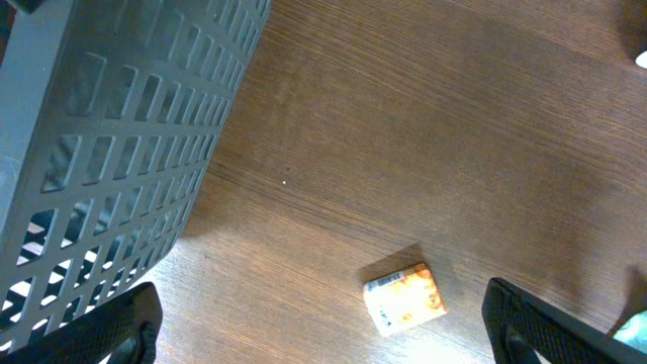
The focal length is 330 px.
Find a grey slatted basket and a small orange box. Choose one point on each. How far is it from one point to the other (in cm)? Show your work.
Grey slatted basket: at (111, 131), depth ≈ 16.3 cm
Small orange box: at (405, 299), depth ≈ 35.0 cm
Offset in the image plane ≈ 24.5 cm
Depth offset = 35.0 - 16.3 = 18.7 cm
Distance = √(offset in the image plane² + depth offset²) = √(24.5² + 18.7²) = 30.8 cm
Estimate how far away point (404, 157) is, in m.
0.36
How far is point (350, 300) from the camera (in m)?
0.38
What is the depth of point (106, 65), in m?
0.14
